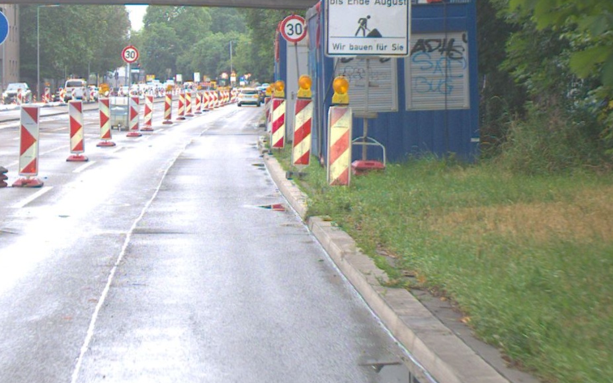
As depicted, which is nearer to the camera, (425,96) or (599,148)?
(599,148)

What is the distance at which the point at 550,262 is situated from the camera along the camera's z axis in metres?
16.2

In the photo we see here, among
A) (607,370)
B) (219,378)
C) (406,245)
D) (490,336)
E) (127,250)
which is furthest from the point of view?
(127,250)

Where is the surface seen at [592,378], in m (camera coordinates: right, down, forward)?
(1.28, 0.83, 10.27)

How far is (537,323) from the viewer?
12.3m

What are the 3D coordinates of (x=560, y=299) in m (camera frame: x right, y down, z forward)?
(1.52, 0.65, 13.79)

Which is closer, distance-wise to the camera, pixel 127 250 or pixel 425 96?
pixel 127 250

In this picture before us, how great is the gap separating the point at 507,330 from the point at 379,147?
23.3m

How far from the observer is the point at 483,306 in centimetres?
1395

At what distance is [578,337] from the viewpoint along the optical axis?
11786 millimetres

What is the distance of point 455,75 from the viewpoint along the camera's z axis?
35.9 metres

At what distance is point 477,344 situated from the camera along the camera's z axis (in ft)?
42.0

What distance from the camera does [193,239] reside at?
76.0 ft

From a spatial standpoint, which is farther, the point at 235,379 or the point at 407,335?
the point at 407,335

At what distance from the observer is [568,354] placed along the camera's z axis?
1117cm

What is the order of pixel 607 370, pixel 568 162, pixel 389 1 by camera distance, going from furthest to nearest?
pixel 389 1
pixel 568 162
pixel 607 370

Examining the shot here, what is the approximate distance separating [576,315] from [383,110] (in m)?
23.0

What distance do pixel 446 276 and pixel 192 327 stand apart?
2.16 m

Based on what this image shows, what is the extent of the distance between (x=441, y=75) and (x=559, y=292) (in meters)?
22.3

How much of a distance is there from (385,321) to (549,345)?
16.6 ft

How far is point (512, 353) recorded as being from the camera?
40.7 ft

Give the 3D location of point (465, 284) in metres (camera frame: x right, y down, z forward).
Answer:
(1.07, 0.62, 15.35)

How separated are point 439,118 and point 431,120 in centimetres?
13
